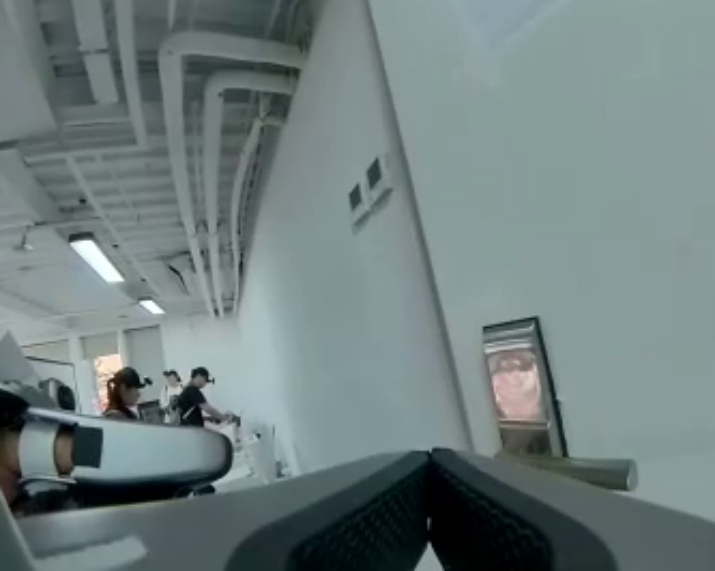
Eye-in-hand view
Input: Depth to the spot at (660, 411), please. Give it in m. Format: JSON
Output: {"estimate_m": 0.172}
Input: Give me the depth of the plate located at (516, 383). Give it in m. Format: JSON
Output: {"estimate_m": 0.294}
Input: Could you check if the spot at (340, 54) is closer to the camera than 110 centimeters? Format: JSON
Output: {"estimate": true}
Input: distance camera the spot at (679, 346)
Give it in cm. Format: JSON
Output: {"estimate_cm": 16.1}
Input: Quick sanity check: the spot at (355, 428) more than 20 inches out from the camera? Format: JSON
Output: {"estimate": true}
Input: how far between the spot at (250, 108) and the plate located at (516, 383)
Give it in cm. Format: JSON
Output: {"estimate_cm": 167.4}
